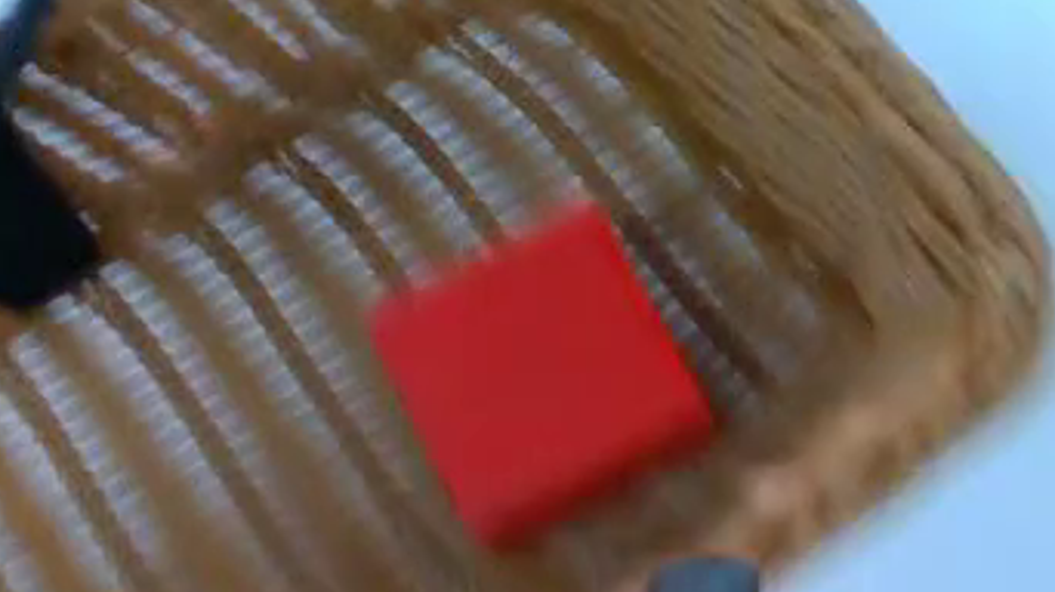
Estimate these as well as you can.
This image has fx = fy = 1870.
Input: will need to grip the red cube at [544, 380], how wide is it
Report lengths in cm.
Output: 6.1 cm.
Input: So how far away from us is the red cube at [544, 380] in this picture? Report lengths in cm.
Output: 43.3 cm.
